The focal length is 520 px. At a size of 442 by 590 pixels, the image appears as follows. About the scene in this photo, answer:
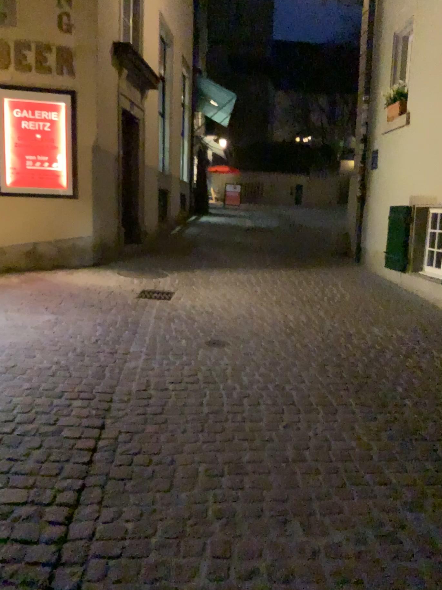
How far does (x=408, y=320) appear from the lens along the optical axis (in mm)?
4881

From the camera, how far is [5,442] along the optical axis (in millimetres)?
2440

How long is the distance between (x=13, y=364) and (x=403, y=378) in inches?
101

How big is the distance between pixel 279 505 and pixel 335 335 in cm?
244

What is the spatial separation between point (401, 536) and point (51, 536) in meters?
1.27

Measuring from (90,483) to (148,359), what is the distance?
1508mm

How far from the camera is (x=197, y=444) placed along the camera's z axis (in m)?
2.55

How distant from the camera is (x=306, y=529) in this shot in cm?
194

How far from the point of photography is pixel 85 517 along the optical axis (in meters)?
1.98

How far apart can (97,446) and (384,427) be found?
148 cm

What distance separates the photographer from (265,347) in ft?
13.1

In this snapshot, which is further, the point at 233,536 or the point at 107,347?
the point at 107,347

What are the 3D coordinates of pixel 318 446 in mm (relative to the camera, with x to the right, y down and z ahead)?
(476, 741, 2541)

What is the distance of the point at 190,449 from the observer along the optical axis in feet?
8.20

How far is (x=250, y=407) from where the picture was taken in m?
2.96

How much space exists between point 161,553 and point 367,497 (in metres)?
0.87

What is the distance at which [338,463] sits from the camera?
94.1 inches

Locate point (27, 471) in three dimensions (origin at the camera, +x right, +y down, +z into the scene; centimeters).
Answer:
(-83, 76, 224)

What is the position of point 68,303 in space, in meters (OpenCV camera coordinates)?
(-1.45, 0.08, 4.93)
